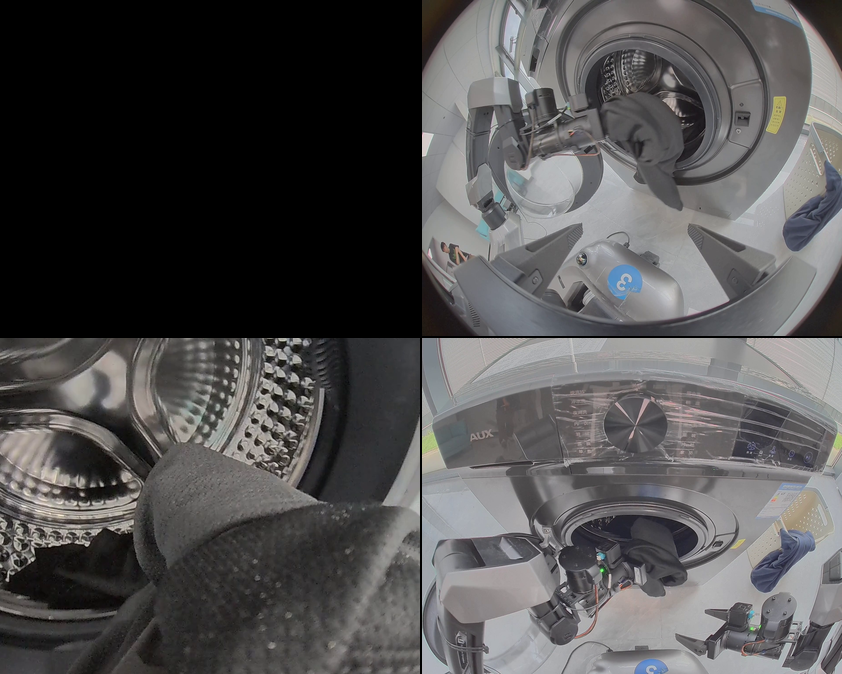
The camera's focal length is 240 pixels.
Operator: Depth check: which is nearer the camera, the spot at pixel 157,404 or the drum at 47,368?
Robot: drum at 47,368
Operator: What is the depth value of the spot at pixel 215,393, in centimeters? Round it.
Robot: 35
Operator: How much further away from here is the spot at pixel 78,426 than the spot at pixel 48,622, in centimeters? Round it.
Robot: 10
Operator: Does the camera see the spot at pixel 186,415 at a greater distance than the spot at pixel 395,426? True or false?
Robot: true
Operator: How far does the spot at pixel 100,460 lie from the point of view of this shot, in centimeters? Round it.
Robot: 34
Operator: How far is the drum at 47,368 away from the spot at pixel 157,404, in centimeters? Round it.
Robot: 15
